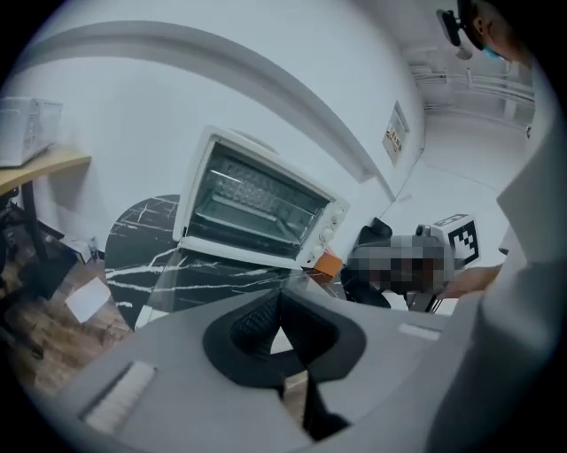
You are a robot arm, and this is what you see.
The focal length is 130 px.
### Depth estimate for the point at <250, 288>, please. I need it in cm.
Around 27.0 centimeters.

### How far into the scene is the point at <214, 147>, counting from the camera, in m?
Estimated at 0.217 meters.

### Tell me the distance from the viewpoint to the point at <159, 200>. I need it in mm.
Roughly 395 millimeters from the viewpoint.

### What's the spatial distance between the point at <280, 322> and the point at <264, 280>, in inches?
Looks like 9.1 inches.

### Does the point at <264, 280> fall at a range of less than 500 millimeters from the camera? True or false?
true

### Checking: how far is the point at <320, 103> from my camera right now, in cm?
58.0 centimeters from the camera.

